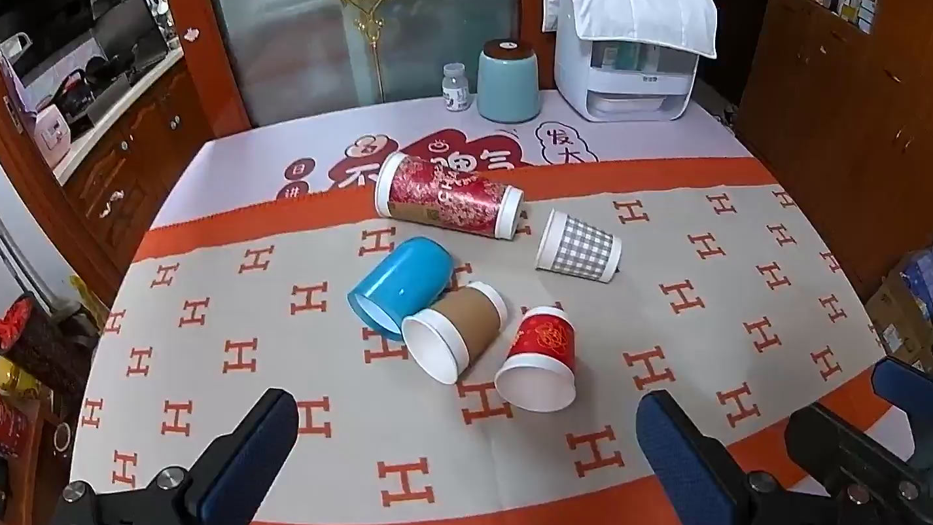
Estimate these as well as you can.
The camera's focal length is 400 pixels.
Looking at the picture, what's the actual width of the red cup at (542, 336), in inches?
2in
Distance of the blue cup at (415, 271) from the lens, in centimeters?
39cm
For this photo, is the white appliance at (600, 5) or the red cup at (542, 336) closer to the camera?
the red cup
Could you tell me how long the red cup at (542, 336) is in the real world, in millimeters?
95mm
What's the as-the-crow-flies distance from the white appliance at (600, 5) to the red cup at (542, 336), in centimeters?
51cm
